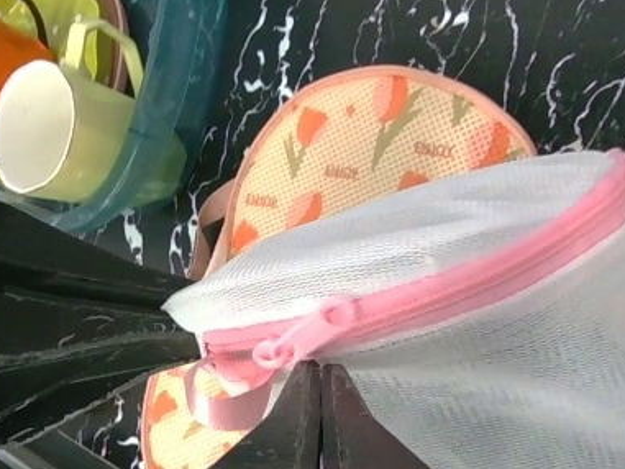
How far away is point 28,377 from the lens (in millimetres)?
171

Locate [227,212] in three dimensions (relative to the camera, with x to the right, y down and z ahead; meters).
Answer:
(-0.054, -0.013, 0.414)

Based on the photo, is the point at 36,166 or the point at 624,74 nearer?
the point at 624,74

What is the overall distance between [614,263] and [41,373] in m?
0.156

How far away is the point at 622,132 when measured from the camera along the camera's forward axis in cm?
33.0

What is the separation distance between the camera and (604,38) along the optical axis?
34.3cm

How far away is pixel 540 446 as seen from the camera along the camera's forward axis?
16.4 centimetres

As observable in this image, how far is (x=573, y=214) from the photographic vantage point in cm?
15.9

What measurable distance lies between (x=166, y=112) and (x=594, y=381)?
1.030 ft

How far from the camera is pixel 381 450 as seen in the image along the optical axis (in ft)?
0.296

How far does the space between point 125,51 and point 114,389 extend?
12.12 inches

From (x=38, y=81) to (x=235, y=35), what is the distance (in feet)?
0.477

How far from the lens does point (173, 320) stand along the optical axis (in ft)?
0.574

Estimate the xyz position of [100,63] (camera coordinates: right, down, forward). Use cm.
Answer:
(-15.9, -12.8, 49.7)

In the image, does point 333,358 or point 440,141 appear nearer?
point 333,358

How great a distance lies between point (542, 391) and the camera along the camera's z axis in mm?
163

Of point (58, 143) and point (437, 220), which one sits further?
point (58, 143)
